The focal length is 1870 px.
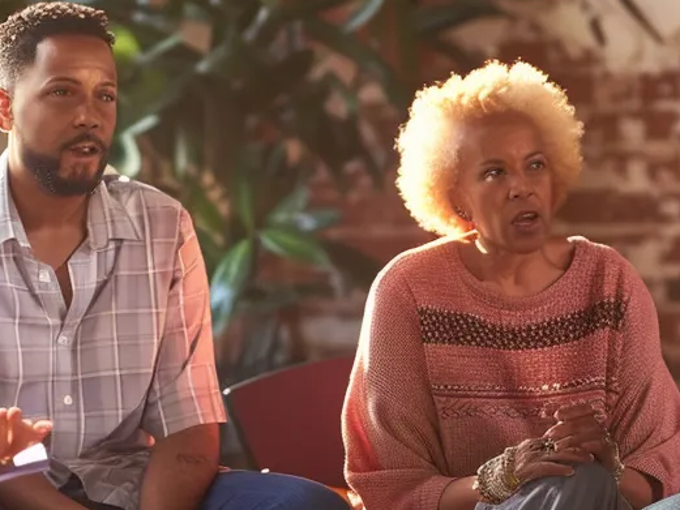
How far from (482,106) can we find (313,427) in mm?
611

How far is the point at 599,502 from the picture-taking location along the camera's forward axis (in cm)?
255

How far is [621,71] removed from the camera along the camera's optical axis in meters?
4.21

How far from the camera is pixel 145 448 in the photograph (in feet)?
9.63

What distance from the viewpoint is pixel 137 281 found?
294 cm

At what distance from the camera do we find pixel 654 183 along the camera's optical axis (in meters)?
4.23

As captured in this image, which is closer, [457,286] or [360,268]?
[457,286]

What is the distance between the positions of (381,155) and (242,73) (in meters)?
0.55

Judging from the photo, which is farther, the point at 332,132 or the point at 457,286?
the point at 332,132

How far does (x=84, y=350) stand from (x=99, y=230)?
0.19 meters

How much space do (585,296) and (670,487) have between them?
1.01 feet

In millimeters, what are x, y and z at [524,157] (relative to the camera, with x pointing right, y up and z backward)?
(279, 148, -2816)

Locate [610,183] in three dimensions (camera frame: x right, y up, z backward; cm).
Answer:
(62, 17, -428)

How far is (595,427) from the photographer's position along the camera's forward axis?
2576mm

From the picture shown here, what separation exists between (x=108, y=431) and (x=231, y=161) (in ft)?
4.02

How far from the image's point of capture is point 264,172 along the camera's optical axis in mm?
4076

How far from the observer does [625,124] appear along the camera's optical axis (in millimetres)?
4228

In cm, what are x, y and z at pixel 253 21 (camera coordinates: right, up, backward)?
(-18, 50, -404)

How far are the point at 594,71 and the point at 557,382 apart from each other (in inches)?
64.4

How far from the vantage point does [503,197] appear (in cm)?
280

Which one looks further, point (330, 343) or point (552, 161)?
point (330, 343)
